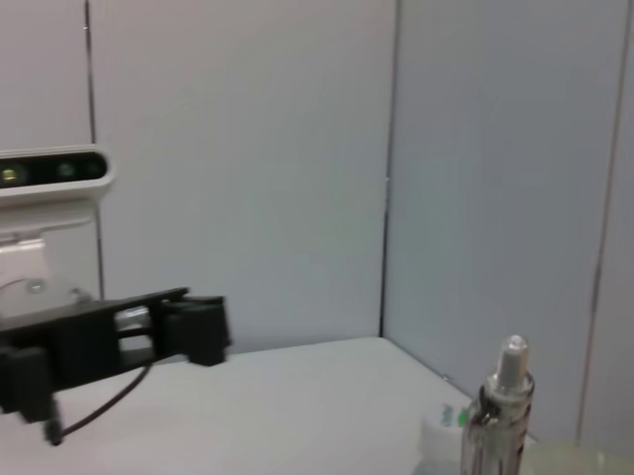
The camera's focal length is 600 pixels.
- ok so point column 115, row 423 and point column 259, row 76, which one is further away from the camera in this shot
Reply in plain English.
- It would be point column 259, row 76.
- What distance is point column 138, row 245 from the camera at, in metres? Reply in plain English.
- Depth: 0.81 m.
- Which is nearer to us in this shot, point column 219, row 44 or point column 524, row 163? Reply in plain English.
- Point column 524, row 163 is nearer.
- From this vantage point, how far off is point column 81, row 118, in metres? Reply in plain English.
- That's 0.76 m.
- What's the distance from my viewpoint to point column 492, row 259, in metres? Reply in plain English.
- About 0.68 m from the camera.
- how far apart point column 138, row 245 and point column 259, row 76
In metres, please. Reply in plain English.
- The distance is about 0.28 m.
